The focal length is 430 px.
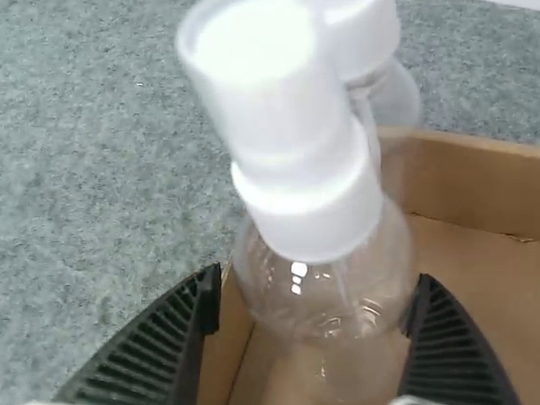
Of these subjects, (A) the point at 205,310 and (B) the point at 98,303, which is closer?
(A) the point at 205,310

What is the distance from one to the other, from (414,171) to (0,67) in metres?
0.291

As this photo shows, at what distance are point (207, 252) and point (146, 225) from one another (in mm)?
37

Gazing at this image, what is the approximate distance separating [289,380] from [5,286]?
0.466 ft

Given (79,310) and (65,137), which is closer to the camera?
(79,310)

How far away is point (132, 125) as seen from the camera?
10.07 inches

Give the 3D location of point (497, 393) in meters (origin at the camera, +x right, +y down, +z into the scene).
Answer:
(0.043, 0.036, 0.081)

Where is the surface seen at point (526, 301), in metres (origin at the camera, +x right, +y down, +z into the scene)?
(0.103, 0.040, 0.173)

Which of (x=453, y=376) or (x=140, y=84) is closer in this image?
(x=453, y=376)

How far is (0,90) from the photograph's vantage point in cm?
28.9

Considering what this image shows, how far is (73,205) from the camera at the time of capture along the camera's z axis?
22.8 cm

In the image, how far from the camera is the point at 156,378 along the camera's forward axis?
89mm

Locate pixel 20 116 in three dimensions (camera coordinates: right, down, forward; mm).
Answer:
(-157, -54, 271)

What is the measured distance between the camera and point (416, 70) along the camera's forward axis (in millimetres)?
254

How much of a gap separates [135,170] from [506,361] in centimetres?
19.5

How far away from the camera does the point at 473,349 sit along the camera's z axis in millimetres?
93

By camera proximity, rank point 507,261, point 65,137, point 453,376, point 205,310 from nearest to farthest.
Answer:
point 453,376 < point 205,310 < point 507,261 < point 65,137

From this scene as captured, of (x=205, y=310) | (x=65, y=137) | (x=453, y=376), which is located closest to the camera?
(x=453, y=376)

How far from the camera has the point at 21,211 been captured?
0.230 meters

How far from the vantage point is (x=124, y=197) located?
0.227 metres

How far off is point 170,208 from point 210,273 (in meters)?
0.106

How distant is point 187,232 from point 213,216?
15 millimetres

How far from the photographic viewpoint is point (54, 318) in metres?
0.194
